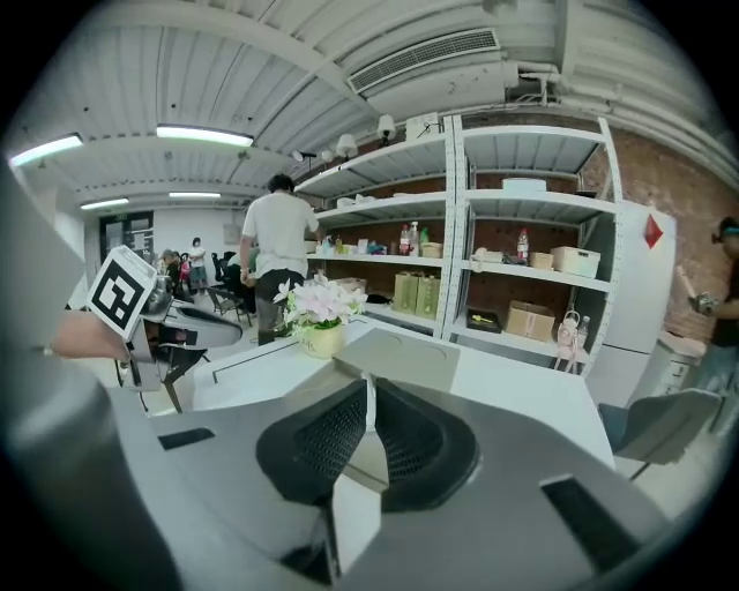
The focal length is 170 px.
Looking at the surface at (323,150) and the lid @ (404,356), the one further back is the surface at (323,150).
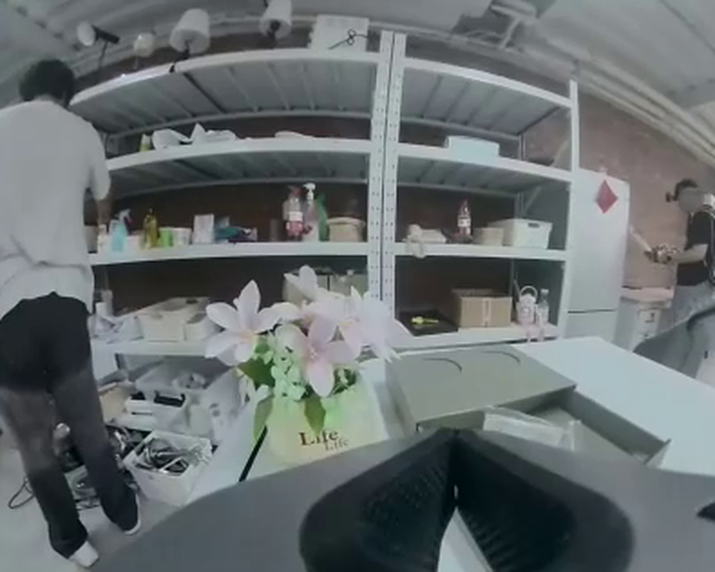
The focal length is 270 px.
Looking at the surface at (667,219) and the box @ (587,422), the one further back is the surface at (667,219).
